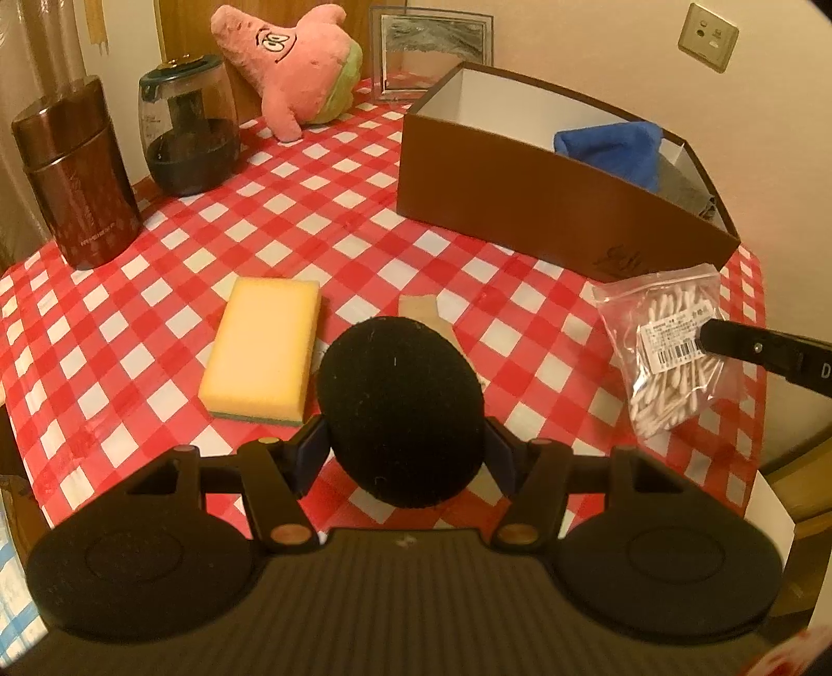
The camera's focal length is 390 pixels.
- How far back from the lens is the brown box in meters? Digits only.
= 0.316
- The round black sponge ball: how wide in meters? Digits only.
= 0.060
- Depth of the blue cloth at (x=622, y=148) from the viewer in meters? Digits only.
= 0.393
